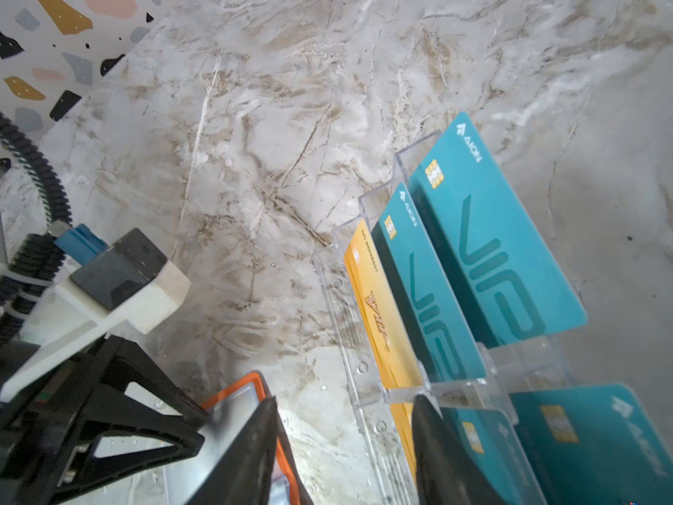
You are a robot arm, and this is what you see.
Against the holder located at (252, 393), is the credit cards located at (496, 245) down or up in the picture? Answer: up
For alignment with the gripper, which side of the frame should the credit cards located at (496, 245) be shifted toward? Answer: left
Toward which side of the frame must the holder located at (252, 393) be moved to get to the credit cards located at (496, 245)? Say left or right. Answer: right
Would getting the credit cards located at (496, 245) to the holder located at (252, 393) involve moving it closer to the camera or farther from the camera? Answer: farther
